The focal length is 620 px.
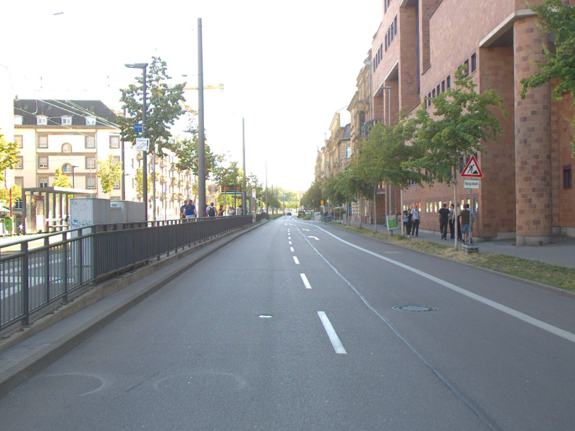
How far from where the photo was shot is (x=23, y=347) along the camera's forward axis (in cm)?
669

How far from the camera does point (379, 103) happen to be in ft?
215

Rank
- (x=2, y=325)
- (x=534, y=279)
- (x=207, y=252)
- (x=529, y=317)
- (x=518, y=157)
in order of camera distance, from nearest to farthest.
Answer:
(x=2, y=325), (x=529, y=317), (x=534, y=279), (x=207, y=252), (x=518, y=157)

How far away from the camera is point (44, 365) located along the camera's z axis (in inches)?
238

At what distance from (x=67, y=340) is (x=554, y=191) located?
2576cm

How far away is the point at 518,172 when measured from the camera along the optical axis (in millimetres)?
24178

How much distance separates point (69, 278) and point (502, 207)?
23224 millimetres

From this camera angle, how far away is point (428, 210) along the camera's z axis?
3994 centimetres

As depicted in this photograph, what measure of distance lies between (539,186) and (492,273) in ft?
27.2

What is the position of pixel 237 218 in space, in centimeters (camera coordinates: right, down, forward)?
(-352, 24, 4377)

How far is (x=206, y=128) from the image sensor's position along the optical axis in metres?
31.4

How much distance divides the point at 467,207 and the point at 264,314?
20326 millimetres

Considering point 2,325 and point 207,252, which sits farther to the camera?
point 207,252

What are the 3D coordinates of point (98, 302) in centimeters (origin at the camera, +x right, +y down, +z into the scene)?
(-295, 129, 976)

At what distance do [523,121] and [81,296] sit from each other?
19.5 metres

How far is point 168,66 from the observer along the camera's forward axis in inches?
746

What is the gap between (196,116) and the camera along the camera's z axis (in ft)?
101

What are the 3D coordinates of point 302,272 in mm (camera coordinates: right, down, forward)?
(383, 1411, 16249)

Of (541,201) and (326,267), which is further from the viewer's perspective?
(541,201)

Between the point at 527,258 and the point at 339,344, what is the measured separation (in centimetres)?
1317

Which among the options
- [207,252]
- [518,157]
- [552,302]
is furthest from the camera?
[518,157]

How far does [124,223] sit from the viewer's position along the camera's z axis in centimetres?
1235

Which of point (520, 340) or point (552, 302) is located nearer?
point (520, 340)
